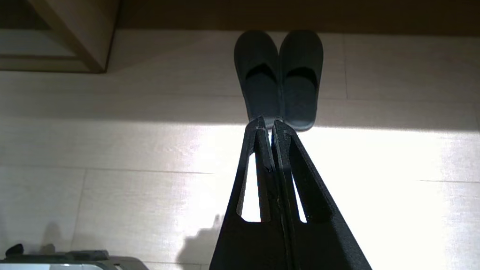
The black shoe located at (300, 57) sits 0.707 m from the camera.
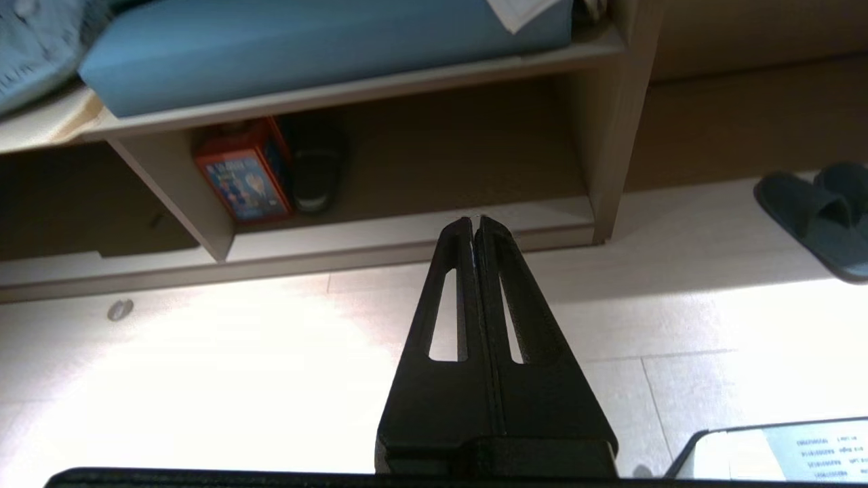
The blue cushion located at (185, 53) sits 0.626 m from the camera.
